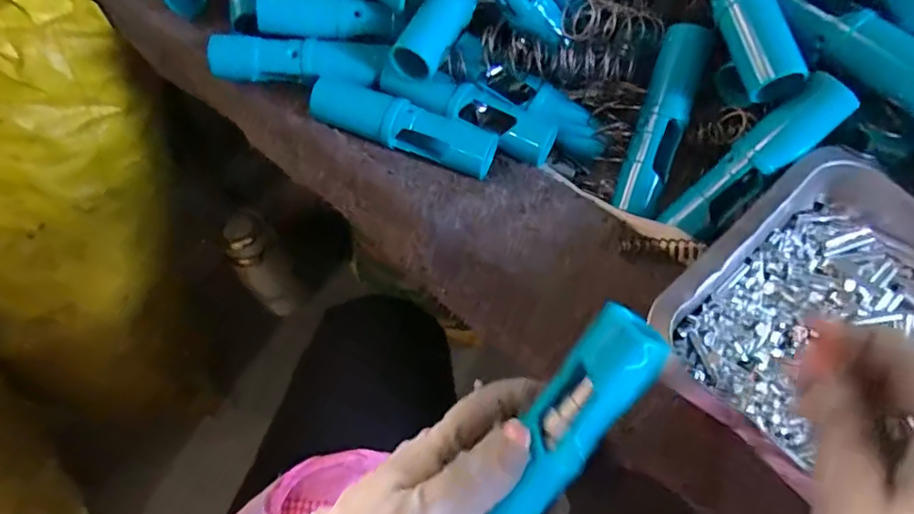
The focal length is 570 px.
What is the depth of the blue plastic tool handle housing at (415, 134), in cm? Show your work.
Opposite edges: (310, 92), (493, 157)
Actual span: about 12.3 cm
Span in the image = sqrt((493 - 310)^2 + (157 - 92)^2) = 194 px
Distance from the camera = focal length * actual span / span in the image = 570 * 12.3 / 194 = 36.1 cm
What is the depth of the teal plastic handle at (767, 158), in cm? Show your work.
Opposite edges: (680, 229), (844, 84)
Actual span: about 12.6 cm
Span in the image = sqrt((844 - 680)^2 + (229 - 84)^2) = 219 px
Distance from the camera = focal length * actual span / span in the image = 570 * 12.6 / 219 = 32.8 cm
